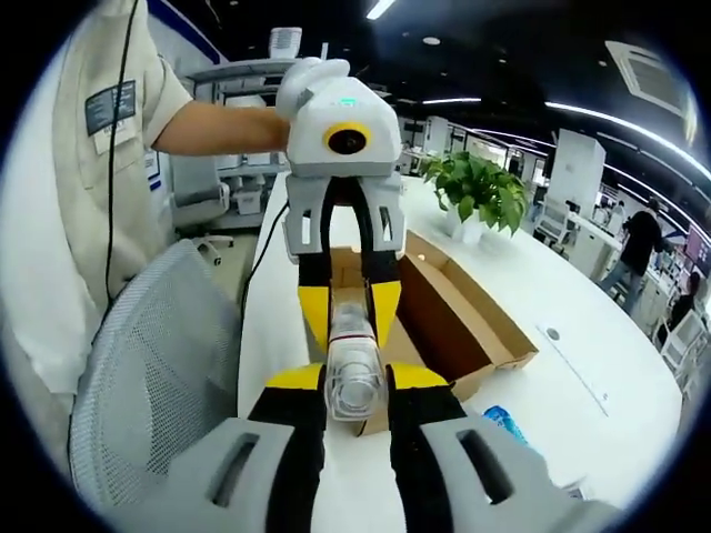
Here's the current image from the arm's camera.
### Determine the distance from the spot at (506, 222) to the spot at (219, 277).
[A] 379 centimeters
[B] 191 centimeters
B

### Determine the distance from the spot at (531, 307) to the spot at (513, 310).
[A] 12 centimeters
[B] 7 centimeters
B

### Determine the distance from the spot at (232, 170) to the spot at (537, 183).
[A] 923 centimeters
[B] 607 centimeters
B

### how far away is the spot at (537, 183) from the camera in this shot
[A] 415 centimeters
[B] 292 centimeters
A

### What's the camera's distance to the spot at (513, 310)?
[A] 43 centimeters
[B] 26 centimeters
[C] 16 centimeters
A

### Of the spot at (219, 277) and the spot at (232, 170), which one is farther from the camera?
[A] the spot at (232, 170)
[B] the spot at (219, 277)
A

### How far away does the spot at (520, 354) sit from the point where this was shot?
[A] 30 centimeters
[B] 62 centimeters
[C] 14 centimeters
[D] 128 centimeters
A

